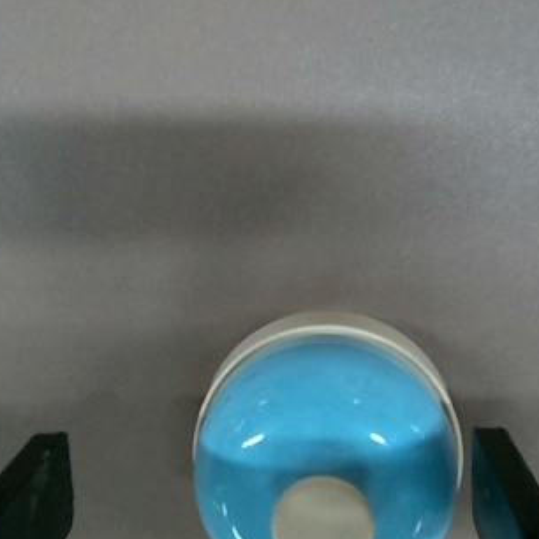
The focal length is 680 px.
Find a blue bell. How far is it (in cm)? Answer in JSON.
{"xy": [330, 481], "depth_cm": 13.0}
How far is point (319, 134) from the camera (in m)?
0.16
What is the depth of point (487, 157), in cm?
16.3
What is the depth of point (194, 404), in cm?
17.1
